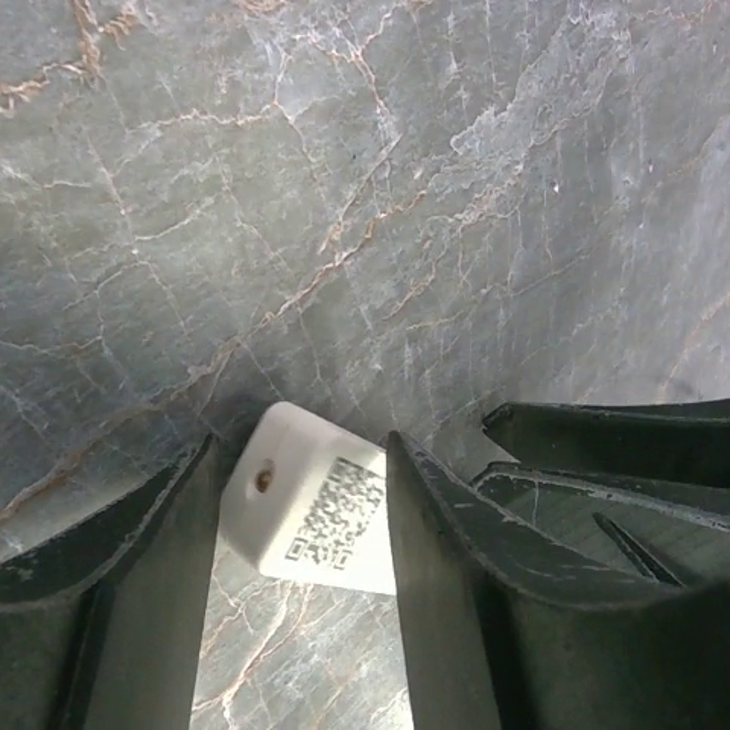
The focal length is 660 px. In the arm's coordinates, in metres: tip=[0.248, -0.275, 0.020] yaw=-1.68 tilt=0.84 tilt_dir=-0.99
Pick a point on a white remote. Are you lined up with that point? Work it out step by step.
White remote: at (303, 501)
Where the gripper would land, going straight down: (298, 449)
Gap right in the image ≈ -0.005 m
Gap up in the image ≈ -0.009 m
Image right, in the arm's axes = (cos(yaw), sin(yaw)) = (cos(-1.68), sin(-1.68)) = (-0.109, -0.994)
Image up, in the arm's axes = (-sin(yaw), cos(yaw)) = (0.994, -0.109)
Move = gap right · image right + gap up · image up = -0.005 · (-0.109, -0.994) + (-0.009) · (0.994, -0.109) = (-0.008, 0.006) m
Goal = tip + move = (0.248, -0.275) + (-0.008, 0.006) = (0.240, -0.269) m
Length of the move = √((-0.008)² + 0.006²) = 0.010 m
Lined up (within 0.02 m)? 0.010 < 0.02, so yes
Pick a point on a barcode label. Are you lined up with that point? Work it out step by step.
Barcode label: at (352, 490)
Where the gripper would land, going straight down: (298, 449)
Gap right in the image ≈ 0.009 m
Gap up in the image ≈ -0.011 m
Image right, in the arm's axes = (cos(yaw), sin(yaw)) = (cos(-1.68), sin(-1.68)) = (-0.109, -0.994)
Image up, in the arm's axes = (-sin(yaw), cos(yaw)) = (0.994, -0.109)
Move = gap right · image right + gap up · image up = 0.009 · (-0.109, -0.994) + (-0.011) · (0.994, -0.109) = (-0.012, -0.008) m
Goal = tip + move = (0.248, -0.275) + (-0.012, -0.008) = (0.236, -0.283) m
Length of the move = √((-0.012)² + (-0.008)²) = 0.014 m
Lined up (within 0.02 m)? 0.014 < 0.02, so yes
